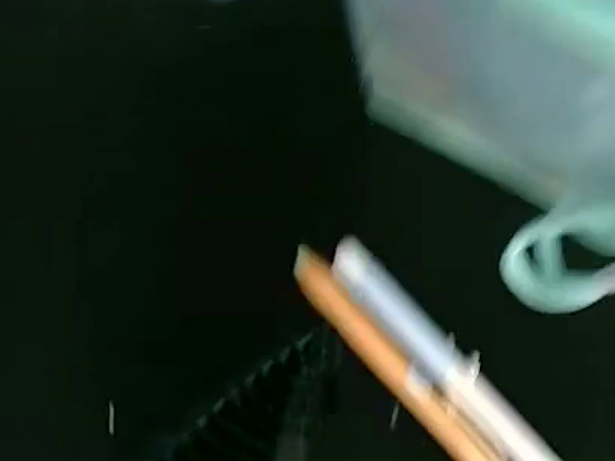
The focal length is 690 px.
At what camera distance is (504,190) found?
33.7 centimetres

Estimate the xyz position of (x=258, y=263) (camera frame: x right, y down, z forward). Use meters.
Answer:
(-0.022, 0.015, 0.320)

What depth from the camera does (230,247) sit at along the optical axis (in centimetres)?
31.9

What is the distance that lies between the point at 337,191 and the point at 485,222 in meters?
0.075

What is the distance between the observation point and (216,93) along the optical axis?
1.088 ft

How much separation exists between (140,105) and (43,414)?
14.2cm

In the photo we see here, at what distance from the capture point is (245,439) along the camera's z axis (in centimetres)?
10.3

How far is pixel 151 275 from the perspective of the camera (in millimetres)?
314

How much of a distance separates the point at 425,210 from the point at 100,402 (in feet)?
0.557

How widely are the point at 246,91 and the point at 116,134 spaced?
0.206 feet

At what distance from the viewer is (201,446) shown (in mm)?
100

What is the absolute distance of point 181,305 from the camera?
313 mm

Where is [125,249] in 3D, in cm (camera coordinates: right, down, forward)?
(-8.0, 0.8, 31.5)

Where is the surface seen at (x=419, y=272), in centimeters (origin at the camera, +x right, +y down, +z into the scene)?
(5.4, 2.0, 32.6)

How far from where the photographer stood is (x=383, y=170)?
333 mm

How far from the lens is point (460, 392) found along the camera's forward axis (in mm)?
317

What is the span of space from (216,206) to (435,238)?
10.5 centimetres
